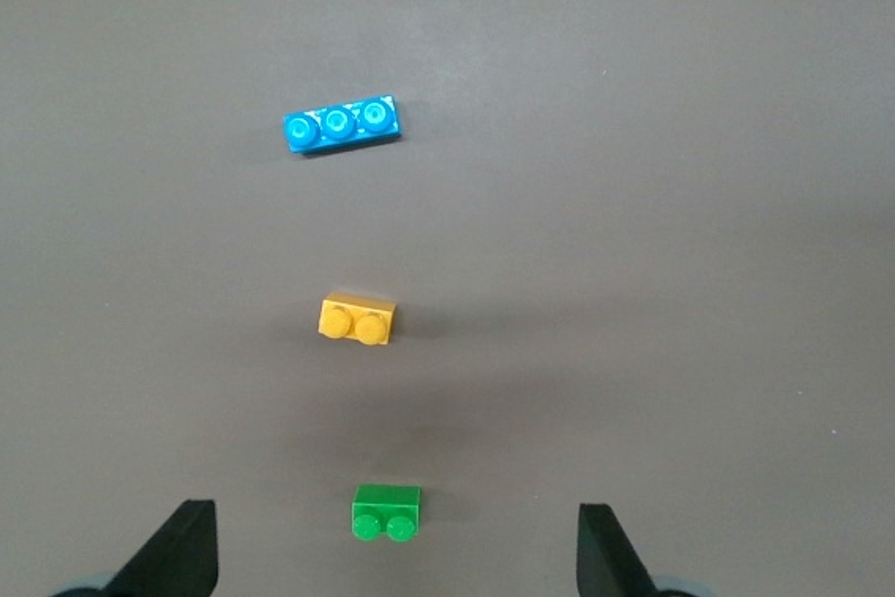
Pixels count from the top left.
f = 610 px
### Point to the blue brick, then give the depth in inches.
(341,125), 20.0 inches

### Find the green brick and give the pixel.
(385,512)

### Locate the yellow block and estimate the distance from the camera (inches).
(357,316), 21.5 inches

